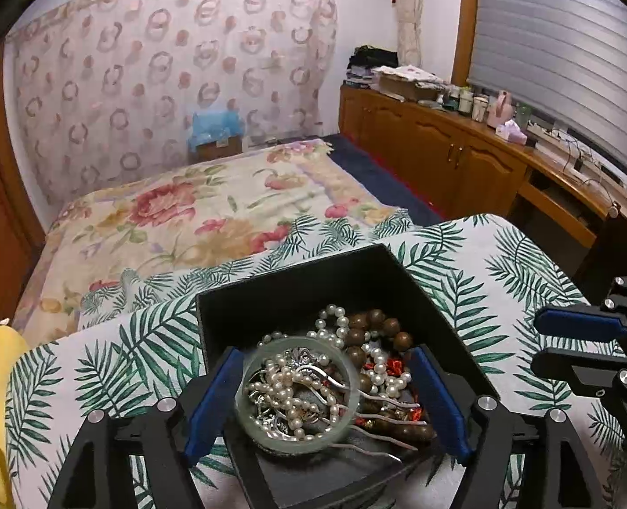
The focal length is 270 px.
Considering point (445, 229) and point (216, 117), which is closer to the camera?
point (445, 229)

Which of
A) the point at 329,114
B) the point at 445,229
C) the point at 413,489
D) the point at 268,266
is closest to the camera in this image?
the point at 413,489

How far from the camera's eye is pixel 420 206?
0.870m

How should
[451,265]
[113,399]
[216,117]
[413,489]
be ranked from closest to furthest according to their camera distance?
[413,489], [113,399], [451,265], [216,117]

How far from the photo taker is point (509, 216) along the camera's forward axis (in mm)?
1031

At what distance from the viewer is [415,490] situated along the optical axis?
0.106m

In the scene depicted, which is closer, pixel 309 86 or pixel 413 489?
pixel 413 489

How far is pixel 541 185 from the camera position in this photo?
2.884 feet

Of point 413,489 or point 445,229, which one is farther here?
point 445,229

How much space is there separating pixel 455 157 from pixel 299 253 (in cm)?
110.0

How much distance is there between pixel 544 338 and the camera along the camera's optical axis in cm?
18.1

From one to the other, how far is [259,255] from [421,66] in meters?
1.903

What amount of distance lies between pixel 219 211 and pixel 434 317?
0.814 metres

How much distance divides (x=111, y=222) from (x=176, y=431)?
103.8cm

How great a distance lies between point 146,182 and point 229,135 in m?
0.792

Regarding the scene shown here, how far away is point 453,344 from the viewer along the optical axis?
5.12 inches

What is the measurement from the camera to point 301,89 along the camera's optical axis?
171.7 centimetres

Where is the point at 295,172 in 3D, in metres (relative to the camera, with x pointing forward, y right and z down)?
(1.046, -0.074, -0.329)

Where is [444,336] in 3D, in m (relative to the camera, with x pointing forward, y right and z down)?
(0.136, 0.075, 0.046)

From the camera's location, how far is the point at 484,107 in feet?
3.830

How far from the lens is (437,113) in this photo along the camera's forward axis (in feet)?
4.038

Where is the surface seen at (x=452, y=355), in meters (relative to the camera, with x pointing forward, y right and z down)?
(0.131, 0.079, 0.057)

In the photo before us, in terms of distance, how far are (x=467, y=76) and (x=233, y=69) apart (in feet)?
5.131
